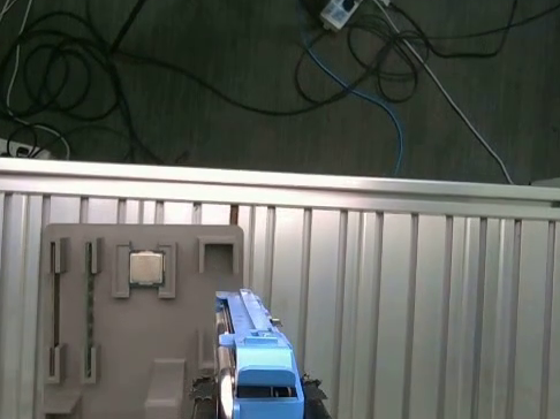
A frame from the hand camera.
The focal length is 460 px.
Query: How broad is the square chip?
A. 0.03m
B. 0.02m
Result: A. 0.03m
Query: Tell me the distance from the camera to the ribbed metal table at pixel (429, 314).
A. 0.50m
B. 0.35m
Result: A. 0.50m
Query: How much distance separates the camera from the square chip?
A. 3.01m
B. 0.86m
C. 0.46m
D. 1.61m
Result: C. 0.46m
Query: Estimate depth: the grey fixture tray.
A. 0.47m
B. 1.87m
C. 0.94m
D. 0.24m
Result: A. 0.47m
